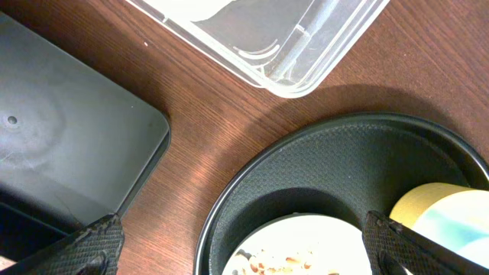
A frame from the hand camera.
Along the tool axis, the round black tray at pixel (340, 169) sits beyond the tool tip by 15.9 centimeters.
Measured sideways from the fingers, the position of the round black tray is 10.5 centimeters to the right.
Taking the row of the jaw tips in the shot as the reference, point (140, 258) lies below it.
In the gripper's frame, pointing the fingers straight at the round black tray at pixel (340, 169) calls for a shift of 10.5 centimeters to the right and 7.8 centimeters down.
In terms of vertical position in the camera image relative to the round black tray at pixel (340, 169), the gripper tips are further down.
